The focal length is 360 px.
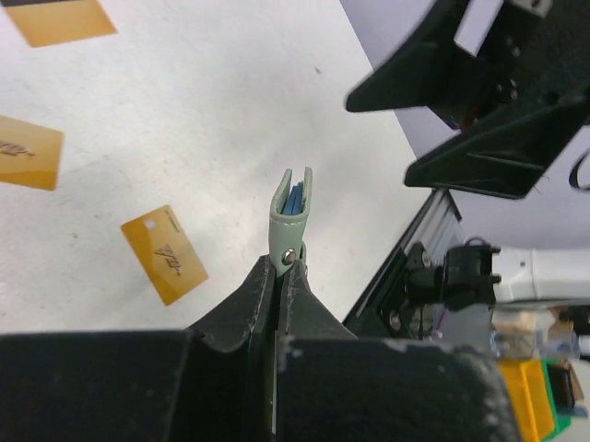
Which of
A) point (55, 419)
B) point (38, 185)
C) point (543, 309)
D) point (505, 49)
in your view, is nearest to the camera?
point (55, 419)

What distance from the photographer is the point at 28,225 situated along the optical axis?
0.275 meters

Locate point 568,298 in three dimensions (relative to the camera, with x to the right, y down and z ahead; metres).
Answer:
(0.353, 0.094, 0.459)

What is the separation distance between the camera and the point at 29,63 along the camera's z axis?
11.81 inches

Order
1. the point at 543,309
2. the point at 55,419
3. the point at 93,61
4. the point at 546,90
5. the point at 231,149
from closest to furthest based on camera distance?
the point at 55,419
the point at 546,90
the point at 93,61
the point at 231,149
the point at 543,309

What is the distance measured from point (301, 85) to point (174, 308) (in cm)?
37.7

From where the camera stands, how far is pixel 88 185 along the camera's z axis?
1.022 feet

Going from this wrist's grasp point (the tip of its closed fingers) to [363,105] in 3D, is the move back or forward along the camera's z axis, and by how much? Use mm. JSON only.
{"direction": "forward", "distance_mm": 118}

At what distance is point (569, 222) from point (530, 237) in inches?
2.96

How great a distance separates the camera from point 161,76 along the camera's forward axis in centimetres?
38.3

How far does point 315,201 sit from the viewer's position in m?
0.510

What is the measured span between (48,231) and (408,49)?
0.995ft

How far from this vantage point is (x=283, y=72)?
522 millimetres

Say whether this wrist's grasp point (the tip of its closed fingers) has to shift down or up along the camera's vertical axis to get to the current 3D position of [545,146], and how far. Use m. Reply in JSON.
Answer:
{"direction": "up", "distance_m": 0.061}

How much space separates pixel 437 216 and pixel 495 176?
562 millimetres

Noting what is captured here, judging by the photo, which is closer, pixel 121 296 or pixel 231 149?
pixel 121 296

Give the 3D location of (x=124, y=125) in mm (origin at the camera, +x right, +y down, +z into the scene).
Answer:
(-161, -95, 344)

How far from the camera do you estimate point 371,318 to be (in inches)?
20.99

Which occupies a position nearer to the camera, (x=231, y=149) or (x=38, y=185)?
(x=38, y=185)

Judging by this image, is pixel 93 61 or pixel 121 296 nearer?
pixel 121 296

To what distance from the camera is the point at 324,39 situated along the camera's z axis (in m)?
0.616

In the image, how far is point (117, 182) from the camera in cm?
32.8

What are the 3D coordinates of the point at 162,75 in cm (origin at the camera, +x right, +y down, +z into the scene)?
(-13.9, -15.9, 38.5)

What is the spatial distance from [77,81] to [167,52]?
0.109 metres

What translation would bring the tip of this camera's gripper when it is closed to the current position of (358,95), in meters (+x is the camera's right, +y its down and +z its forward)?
(0.052, -0.111, 0.111)

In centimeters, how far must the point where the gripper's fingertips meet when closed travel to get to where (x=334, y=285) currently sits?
36.0

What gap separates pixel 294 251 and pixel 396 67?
18.9 cm
